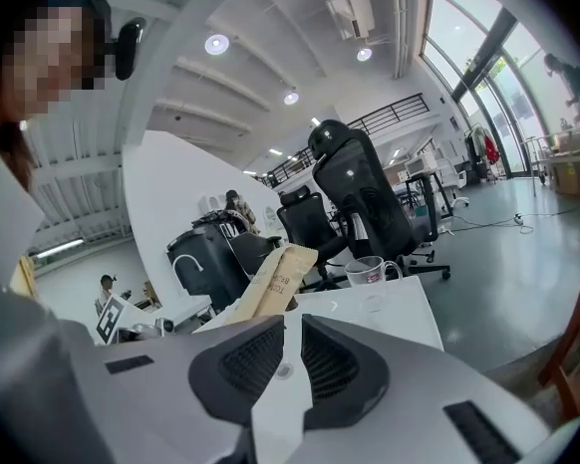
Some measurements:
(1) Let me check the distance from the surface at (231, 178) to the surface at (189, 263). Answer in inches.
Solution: Roughly 109.3in.
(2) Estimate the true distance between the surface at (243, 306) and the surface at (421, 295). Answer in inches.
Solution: About 12.9in, straight-line.
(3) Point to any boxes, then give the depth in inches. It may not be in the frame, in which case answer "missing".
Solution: (275, 277), 6.3in
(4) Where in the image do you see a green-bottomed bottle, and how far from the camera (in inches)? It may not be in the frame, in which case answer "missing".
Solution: missing
